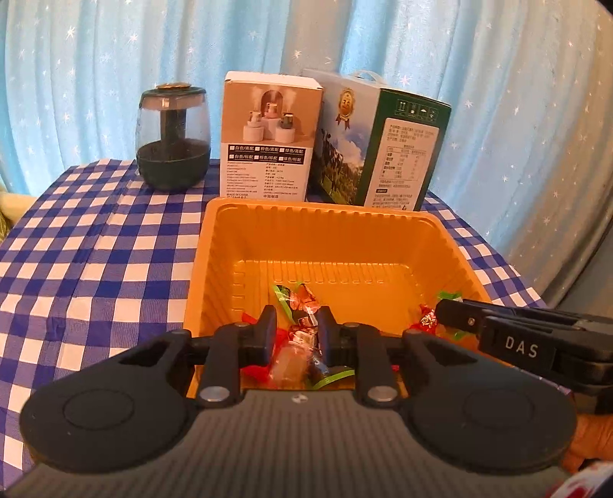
Nearer to camera: the spot at (334, 23), or the spot at (458, 86)?
Answer:
the spot at (334, 23)
Next: the spot at (373, 126) or the spot at (108, 87), which is closer to the camera?
Answer:
the spot at (373, 126)
Is the spot at (419, 149) out past 8 inches from the camera? Write 1 for yes and 0 for no.
Answer:
1
Has the spot at (85, 238) got more than 29 inches of space between it and the camera? Write 1 for yes and 0 for no.
Answer:
0
What's the distance from my viewpoint to the spot at (178, 118)? Answer in inches. A rough figure will do.
Answer:
approximately 15 inches
I'm wondering how far the spot at (373, 126) is from the spot at (108, 87). Answer in inches. A rough figure will do.
Answer:
approximately 28 inches
